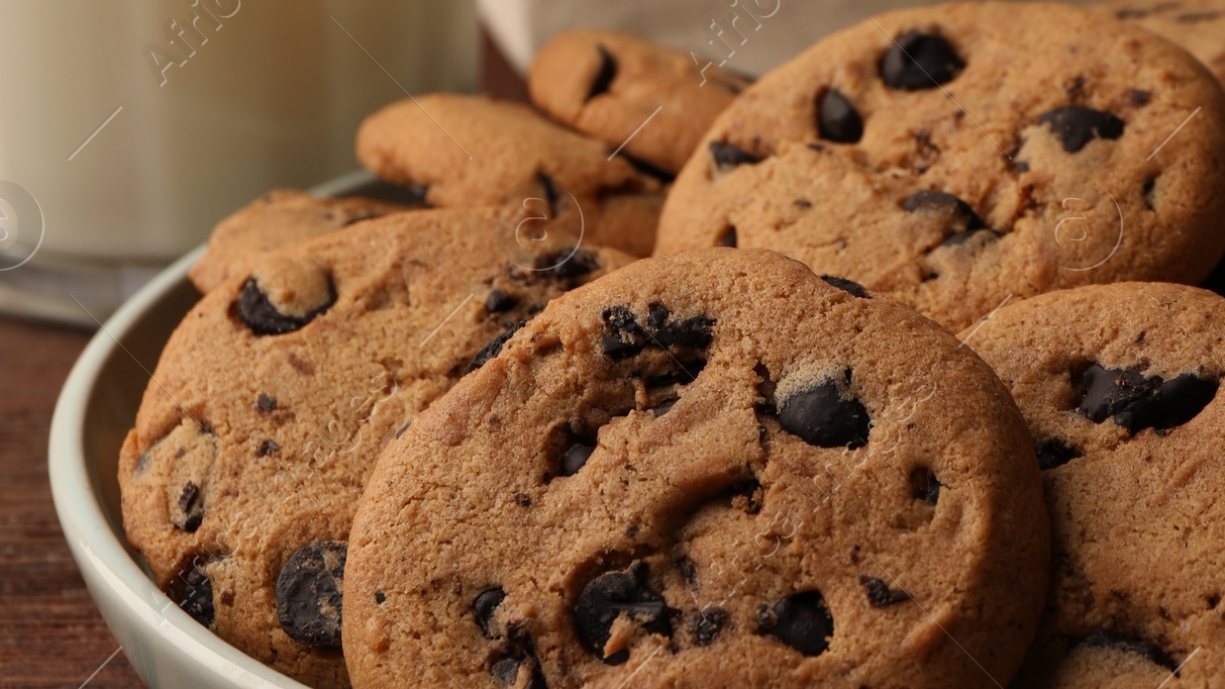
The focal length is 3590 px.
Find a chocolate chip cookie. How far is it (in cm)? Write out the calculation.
Position in the image: (708, 544)
Opposite edges: (349, 572), (1042, 514)
Size in the image = √((1042 - 349)² + (572 - 514)²) = 695 px
Real size ≈ 6.4 cm
Distance = focal length · real size / size in the image = 3590 · 6.4 / 695 = 33.1 cm
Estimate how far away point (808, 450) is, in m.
0.334
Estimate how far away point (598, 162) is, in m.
0.417
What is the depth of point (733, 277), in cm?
34.7
